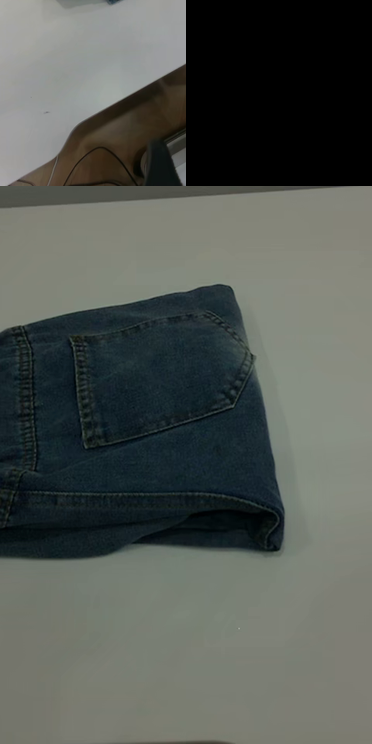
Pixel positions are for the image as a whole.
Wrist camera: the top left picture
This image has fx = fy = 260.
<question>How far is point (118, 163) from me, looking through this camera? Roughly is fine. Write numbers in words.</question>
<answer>one hundred twenty-six centimetres</answer>
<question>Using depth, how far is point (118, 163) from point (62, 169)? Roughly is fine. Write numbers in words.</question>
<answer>twenty-eight centimetres</answer>
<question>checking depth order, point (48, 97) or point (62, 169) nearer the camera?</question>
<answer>point (48, 97)</answer>
